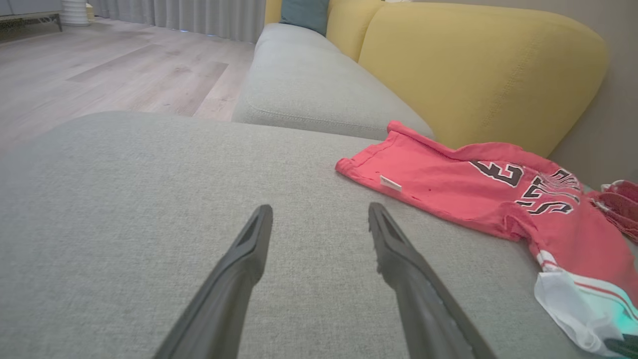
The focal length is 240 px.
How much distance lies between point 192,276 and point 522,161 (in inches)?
18.84

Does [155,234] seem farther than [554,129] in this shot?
No

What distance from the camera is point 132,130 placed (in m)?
0.317

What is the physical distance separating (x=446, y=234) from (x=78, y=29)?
11.029 feet

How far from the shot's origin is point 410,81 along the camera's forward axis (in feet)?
2.975

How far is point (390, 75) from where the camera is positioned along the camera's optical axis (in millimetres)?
1064

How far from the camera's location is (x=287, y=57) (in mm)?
939

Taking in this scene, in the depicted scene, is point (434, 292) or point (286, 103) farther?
point (286, 103)

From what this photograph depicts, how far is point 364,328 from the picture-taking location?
0.171 m

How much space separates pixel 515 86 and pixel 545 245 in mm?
486

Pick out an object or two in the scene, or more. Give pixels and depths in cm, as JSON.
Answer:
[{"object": "yellow sofa backrest", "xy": [473, 65], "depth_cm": 63.8}, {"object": "jersey", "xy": [448, 184], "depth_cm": 31.6}]

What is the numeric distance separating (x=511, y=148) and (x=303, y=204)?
385mm

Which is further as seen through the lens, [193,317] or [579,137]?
[579,137]

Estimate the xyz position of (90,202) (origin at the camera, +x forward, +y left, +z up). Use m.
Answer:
(0.207, 0.202, -0.011)

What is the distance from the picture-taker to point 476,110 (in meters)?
0.623

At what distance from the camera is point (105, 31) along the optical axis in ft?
7.295

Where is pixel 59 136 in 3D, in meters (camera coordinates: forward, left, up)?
(0.284, 0.321, 0.067)

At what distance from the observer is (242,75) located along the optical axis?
74.97 inches
